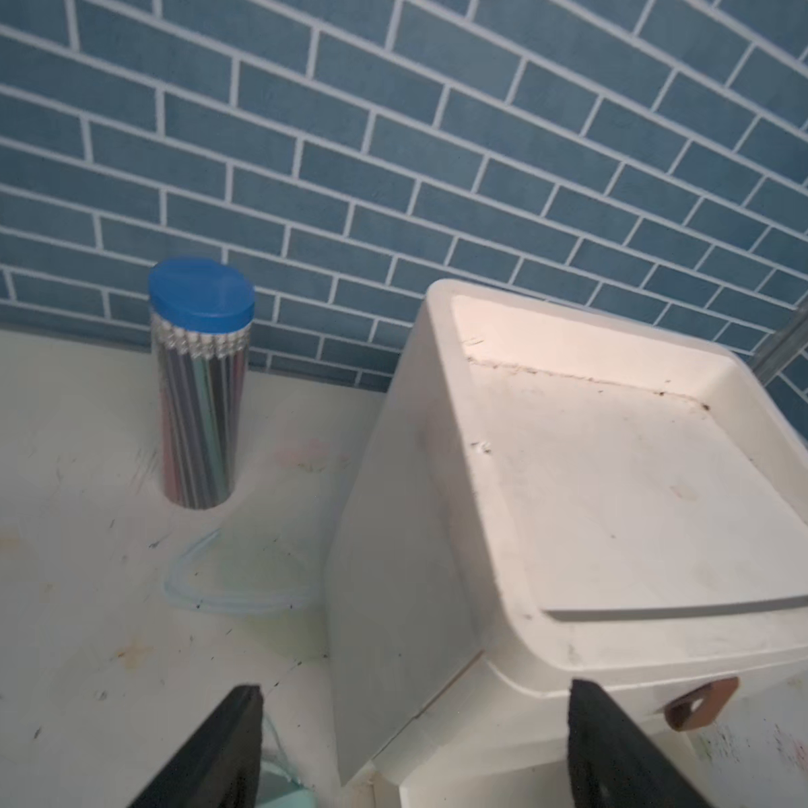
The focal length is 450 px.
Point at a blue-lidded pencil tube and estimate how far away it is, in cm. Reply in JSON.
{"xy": [200, 295], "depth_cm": 30.5}
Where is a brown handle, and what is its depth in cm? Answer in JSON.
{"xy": [693, 711], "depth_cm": 22.6}
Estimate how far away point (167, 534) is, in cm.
39.9
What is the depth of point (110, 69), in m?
0.384
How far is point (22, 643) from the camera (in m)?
0.316
